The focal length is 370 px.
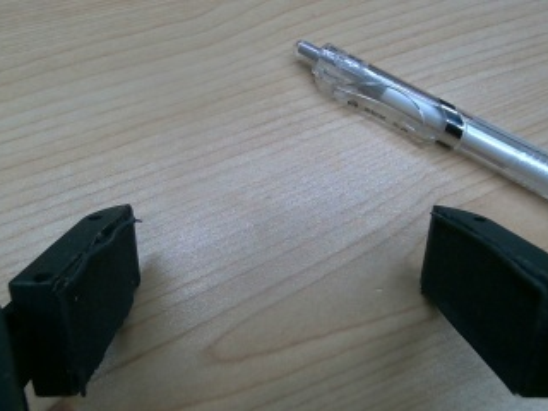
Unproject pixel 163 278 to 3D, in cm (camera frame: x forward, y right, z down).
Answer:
(10.0, -3.1, 2.0)

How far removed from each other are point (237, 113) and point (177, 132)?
0.86 inches

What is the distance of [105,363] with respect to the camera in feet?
0.294

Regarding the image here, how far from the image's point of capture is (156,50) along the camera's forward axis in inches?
5.59

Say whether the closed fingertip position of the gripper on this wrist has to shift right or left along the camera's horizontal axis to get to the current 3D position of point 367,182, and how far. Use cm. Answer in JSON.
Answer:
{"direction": "right", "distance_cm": 2.8}

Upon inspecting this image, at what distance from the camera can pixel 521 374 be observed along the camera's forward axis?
6.7 centimetres

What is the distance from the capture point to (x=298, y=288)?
0.336ft

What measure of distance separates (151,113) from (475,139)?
0.107m

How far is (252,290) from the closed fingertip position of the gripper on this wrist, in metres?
0.022

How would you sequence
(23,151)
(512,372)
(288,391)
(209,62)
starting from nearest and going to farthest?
1. (512,372)
2. (288,391)
3. (23,151)
4. (209,62)

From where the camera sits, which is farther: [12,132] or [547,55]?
[547,55]

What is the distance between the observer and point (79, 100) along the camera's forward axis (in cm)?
12.7

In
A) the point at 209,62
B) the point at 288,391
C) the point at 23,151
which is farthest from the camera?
the point at 209,62

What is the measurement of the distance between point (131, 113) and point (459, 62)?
12.7cm

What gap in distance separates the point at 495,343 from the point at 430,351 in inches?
1.10

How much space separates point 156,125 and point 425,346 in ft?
0.344

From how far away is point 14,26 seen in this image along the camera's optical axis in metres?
0.144

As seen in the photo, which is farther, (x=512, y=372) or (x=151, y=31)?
(x=151, y=31)

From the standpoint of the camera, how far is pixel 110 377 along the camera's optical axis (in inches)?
3.47

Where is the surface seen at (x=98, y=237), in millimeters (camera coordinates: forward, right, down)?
(72, -35, 6)

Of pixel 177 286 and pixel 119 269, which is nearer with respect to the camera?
pixel 119 269

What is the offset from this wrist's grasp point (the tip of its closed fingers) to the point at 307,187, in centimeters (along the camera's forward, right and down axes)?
(0.4, 0.9, -1.2)

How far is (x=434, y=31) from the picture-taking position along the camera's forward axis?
15.8cm

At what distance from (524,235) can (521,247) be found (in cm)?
5.2

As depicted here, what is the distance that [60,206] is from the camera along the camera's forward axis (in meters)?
0.108

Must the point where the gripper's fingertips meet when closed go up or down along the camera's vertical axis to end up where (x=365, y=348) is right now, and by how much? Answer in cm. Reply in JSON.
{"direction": "down", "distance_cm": 3.0}

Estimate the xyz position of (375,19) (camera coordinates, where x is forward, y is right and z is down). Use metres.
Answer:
(0.159, 0.043, -0.078)
